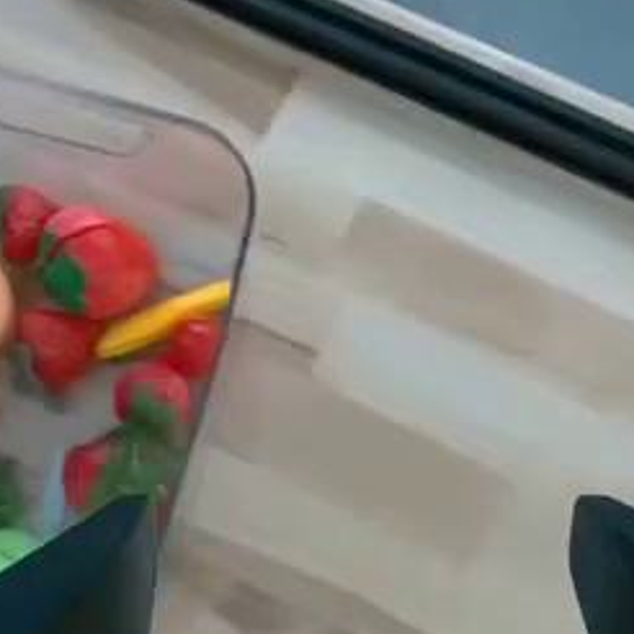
How wide is the small strawberry located at x=57, y=336, for grasping purposes?
about 3.0 cm

